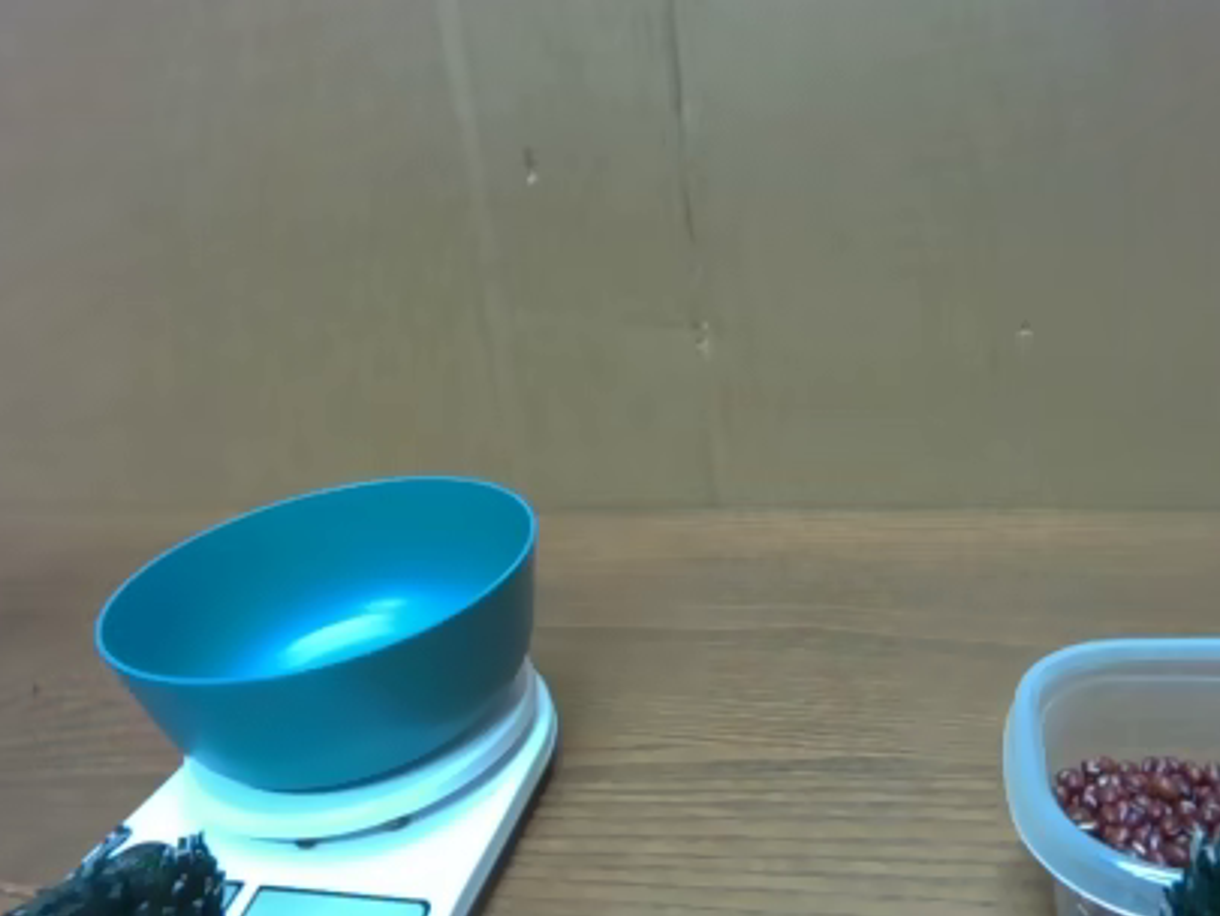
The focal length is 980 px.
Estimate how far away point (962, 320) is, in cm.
56.6
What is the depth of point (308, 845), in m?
0.35
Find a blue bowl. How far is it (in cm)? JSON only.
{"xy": [317, 634], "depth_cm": 44.9}
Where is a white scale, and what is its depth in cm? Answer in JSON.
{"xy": [362, 863], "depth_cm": 34.2}
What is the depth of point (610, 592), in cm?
56.1
